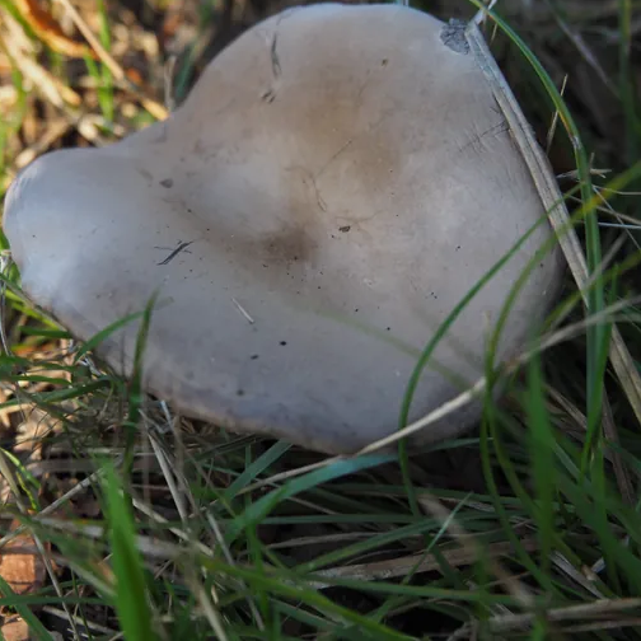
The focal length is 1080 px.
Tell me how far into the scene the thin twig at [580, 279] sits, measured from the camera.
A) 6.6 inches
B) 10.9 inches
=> A
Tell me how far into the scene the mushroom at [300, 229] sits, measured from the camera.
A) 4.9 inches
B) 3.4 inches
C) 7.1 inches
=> C
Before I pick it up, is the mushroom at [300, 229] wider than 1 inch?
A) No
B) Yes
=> B
